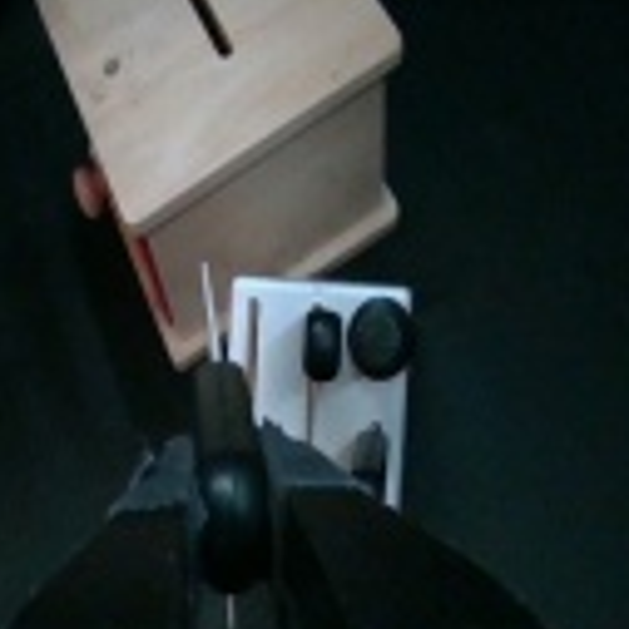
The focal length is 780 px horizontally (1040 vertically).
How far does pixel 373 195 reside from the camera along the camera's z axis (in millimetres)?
465

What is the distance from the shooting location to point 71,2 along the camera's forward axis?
420 millimetres

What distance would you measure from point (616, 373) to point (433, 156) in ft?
0.482

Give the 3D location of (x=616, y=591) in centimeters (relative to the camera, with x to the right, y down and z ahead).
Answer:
(14.2, 9.9, 38.9)

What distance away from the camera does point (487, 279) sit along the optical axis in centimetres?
46.8

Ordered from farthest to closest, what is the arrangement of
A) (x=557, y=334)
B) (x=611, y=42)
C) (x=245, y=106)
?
(x=611, y=42)
(x=557, y=334)
(x=245, y=106)

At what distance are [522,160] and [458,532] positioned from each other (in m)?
0.186

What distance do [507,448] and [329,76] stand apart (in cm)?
17.1

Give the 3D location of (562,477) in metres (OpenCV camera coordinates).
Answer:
(0.124, 0.063, 0.415)

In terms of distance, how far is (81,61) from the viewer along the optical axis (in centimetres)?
40.0

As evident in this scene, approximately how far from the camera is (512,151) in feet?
1.653

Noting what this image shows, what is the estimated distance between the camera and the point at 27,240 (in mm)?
501

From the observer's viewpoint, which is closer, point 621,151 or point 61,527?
point 61,527

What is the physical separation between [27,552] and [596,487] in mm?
300

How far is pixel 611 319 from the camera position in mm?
451

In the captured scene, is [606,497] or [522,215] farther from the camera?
[522,215]

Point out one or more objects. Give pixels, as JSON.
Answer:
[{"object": "block", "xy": [314, 359]}]

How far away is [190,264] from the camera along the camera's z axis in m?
0.411
